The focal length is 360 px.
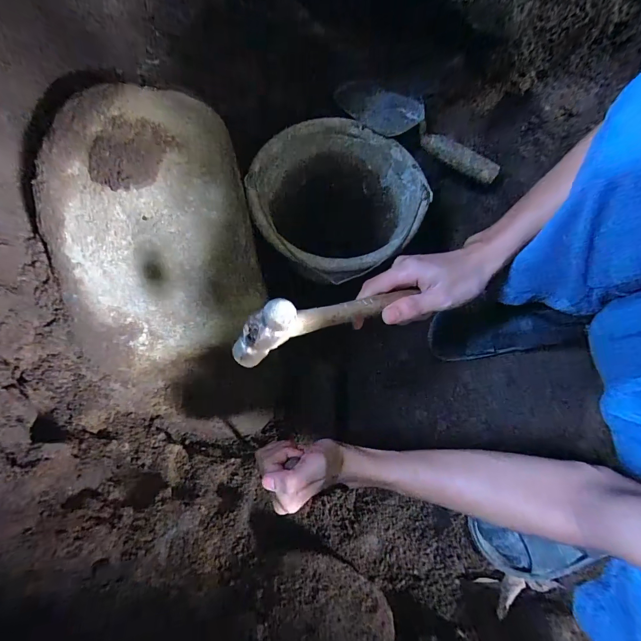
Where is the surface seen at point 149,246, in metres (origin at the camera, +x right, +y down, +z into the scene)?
(-0.180, -0.078, 0.376)

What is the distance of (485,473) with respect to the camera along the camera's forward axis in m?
0.358

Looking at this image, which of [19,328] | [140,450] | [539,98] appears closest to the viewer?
[19,328]

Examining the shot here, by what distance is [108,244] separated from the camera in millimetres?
370

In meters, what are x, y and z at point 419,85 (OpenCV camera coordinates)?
(0.143, -0.338, 0.513)

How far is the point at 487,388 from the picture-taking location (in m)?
0.588

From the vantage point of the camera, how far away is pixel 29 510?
1.089 feet

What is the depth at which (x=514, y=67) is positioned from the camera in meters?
0.481

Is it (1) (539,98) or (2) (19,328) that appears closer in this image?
(2) (19,328)

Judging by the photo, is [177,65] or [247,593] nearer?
[247,593]

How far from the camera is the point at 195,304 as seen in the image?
0.429m

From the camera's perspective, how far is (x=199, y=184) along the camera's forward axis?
0.368 meters

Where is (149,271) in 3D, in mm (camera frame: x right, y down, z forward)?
(-187, -53, 390)

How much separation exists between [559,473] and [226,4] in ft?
2.164

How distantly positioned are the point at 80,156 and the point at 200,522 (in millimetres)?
417

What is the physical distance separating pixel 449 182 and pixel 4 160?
606mm

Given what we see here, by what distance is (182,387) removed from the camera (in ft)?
1.591

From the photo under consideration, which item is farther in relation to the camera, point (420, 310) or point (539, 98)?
point (539, 98)

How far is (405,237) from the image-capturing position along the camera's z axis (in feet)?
1.592

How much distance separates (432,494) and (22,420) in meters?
0.405

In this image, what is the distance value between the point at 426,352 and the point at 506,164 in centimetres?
33.3

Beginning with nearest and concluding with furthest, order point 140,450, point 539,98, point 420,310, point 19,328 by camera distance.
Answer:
point 420,310 → point 19,328 → point 140,450 → point 539,98

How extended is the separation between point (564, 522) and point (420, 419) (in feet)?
0.915
